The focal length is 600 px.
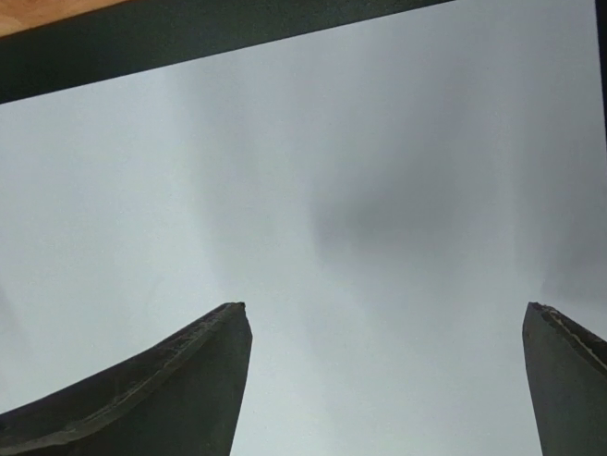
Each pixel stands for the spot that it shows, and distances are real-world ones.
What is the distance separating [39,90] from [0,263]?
77 mm

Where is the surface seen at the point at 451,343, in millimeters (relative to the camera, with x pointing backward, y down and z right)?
(-173, 35, 45)

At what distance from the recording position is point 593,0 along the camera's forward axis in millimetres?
122

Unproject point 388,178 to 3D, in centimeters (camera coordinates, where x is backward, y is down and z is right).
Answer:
(-15.9, -1.3, 2.3)

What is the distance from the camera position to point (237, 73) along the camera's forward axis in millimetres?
164

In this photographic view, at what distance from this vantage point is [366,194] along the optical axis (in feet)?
0.537

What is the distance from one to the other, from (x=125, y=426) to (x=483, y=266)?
0.106 metres

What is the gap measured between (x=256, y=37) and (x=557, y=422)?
11.7cm

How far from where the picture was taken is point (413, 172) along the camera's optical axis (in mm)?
155

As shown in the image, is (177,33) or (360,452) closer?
(177,33)

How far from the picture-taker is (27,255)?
23.0 centimetres

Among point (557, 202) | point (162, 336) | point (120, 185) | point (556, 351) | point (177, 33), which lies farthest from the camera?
point (162, 336)

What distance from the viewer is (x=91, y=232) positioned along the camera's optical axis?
0.695 ft

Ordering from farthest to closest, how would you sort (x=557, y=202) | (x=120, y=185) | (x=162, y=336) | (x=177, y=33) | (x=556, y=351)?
(x=162, y=336)
(x=120, y=185)
(x=177, y=33)
(x=557, y=202)
(x=556, y=351)

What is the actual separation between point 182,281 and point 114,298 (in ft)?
0.105

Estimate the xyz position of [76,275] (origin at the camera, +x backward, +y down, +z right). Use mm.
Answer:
(-224, 17, -79)

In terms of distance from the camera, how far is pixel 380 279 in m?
0.174

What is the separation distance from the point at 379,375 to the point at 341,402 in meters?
0.020

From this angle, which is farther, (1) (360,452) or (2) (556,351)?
(1) (360,452)

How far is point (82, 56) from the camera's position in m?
0.182

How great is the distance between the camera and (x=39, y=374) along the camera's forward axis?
0.260 metres

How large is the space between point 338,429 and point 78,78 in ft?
0.458

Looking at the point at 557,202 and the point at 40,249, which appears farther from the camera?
the point at 40,249
